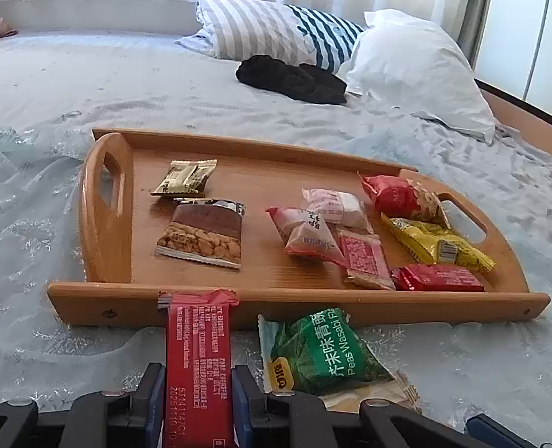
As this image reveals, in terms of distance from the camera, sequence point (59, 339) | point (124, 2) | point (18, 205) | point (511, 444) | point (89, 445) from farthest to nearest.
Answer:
point (124, 2) > point (18, 205) > point (59, 339) > point (511, 444) > point (89, 445)

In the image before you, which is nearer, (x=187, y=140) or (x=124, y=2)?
(x=187, y=140)

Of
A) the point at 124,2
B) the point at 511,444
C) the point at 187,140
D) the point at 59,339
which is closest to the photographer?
the point at 511,444

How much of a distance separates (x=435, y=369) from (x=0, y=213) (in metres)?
0.306

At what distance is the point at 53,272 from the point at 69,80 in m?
0.565

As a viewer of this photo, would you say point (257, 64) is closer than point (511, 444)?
No

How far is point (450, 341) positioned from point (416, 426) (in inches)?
7.50

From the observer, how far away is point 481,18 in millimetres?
1628

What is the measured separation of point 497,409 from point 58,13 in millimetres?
1750

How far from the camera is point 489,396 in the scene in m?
0.223

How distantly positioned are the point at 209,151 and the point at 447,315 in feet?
0.889

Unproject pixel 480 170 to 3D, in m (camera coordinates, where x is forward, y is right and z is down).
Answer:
(0.706, 0.370, -0.103)

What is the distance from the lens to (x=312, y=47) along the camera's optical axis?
1238 millimetres

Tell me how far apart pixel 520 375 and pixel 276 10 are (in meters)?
1.330

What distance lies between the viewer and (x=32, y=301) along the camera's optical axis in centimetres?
20.4

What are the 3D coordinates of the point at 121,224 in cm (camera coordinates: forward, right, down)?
(26.2, -9.8, -0.1)

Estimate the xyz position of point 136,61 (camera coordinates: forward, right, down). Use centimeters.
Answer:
(89.4, -30.2, -37.8)

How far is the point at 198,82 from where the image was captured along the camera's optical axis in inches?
31.28

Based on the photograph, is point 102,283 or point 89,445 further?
point 102,283

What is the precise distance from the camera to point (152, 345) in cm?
19.6

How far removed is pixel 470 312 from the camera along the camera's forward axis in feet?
0.906

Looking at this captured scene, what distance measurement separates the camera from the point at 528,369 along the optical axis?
254 millimetres

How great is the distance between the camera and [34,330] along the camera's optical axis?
184 millimetres
